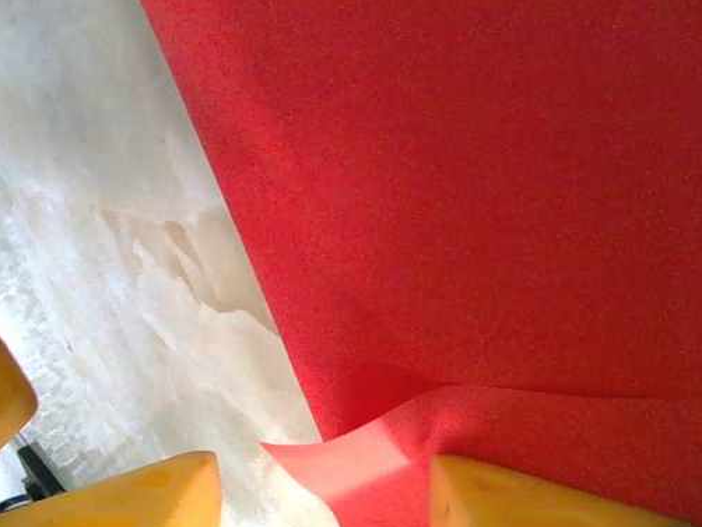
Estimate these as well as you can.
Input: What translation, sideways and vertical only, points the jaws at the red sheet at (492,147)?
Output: right 0.018 m and up 0.058 m
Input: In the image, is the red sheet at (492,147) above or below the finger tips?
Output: above
